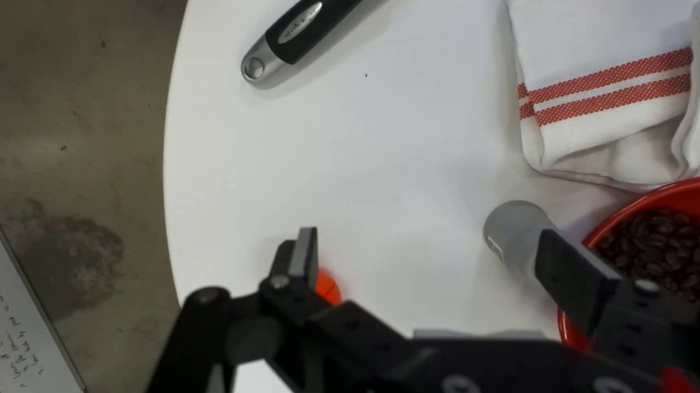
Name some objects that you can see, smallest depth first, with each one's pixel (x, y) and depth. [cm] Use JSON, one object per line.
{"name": "white red-striped towel", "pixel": [607, 94], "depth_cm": 24.0}
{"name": "red bowl", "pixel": [683, 196], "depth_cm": 25.8}
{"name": "gray cylinder", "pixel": [512, 231], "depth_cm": 25.9}
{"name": "black silver utensil handle", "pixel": [307, 22], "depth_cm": 26.9}
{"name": "dark brown bean", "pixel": [681, 218], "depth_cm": 27.4}
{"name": "dark brown bean", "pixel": [658, 240], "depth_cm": 27.5}
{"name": "dark brown bean", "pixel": [672, 259], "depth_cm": 27.6}

